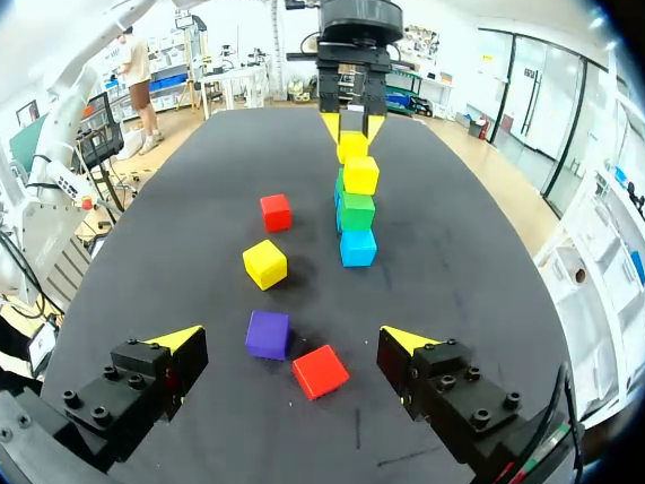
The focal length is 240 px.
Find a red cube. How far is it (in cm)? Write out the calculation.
Pixel: (275, 206)
Edges: (273, 196), (279, 229)
Apparent size = √((279 − 273)² + (229 − 196)²) = 34 px
Physical size ≈ 4.0 cm
Depth = focal length × physical size ÷ apparent size = 240 × 4.0 ÷ 34 = 28.2 cm
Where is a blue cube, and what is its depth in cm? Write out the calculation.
Pixel: (357, 248)
Edges: (358, 231), (358, 266)
Apparent size = 266 − 231 = 35 px
Physical size ≈ 3.6 cm
Depth = focal length × physical size ÷ apparent size = 240 × 3.6 ÷ 35 = 24.7 cm
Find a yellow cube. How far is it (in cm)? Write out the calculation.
Pixel: (264, 262)
Edges: (254, 245), (277, 281)
Apparent size = √((277 − 254)² + (281 − 245)²) = 43 px
Physical size ≈ 4.1 cm
Depth = focal length × physical size ÷ apparent size = 240 × 4.1 ÷ 43 = 22.9 cm
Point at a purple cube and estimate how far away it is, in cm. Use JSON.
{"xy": [267, 336], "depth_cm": 16.7}
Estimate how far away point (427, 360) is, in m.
0.063
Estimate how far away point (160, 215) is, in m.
0.305
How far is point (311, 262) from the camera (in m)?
0.254
